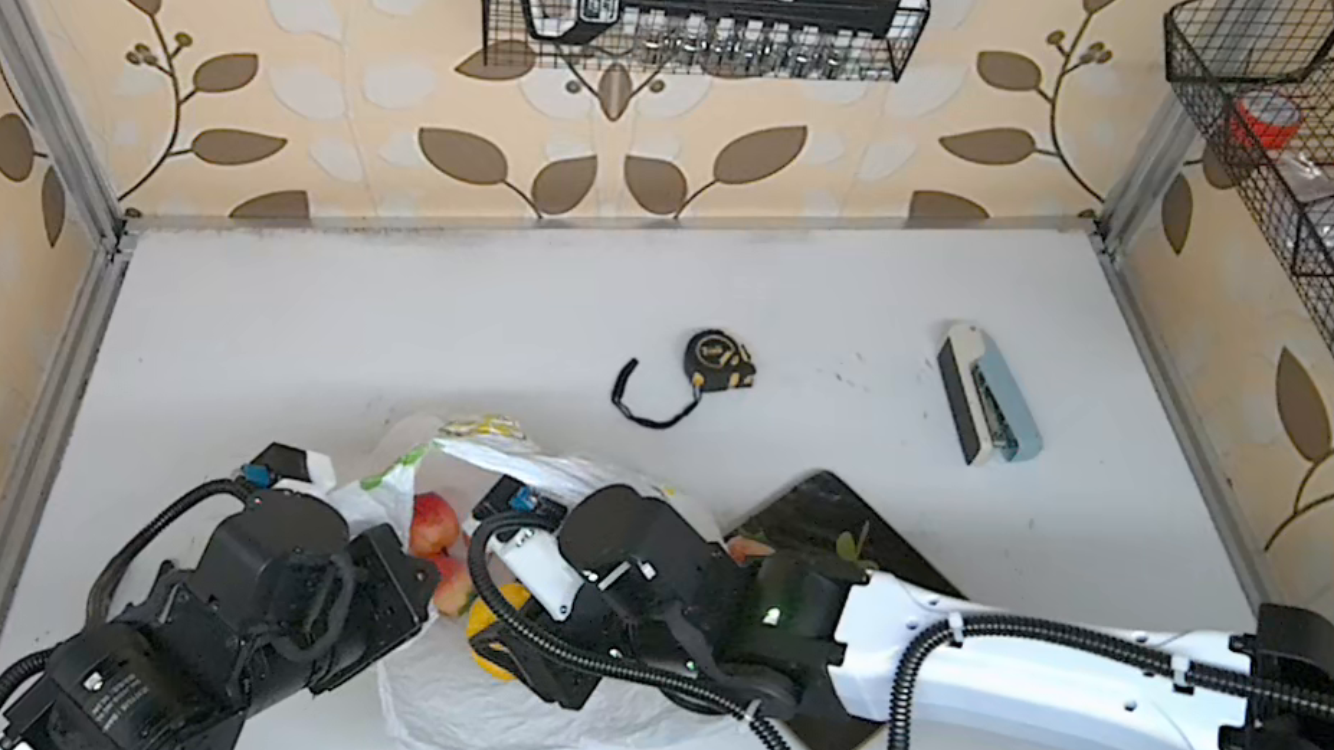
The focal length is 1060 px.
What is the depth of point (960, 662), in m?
0.509
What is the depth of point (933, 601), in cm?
53.6
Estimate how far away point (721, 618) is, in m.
0.579
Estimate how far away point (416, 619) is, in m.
0.616
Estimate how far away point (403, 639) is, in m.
0.621
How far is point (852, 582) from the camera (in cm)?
56.3
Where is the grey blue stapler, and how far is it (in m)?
(979, 390), 1.042 m
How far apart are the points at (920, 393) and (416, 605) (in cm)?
65.7
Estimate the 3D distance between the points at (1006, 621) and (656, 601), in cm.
17.8
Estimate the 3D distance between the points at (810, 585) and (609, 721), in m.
0.254
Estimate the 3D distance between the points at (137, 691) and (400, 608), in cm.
16.7
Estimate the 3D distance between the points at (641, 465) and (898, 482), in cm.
24.3
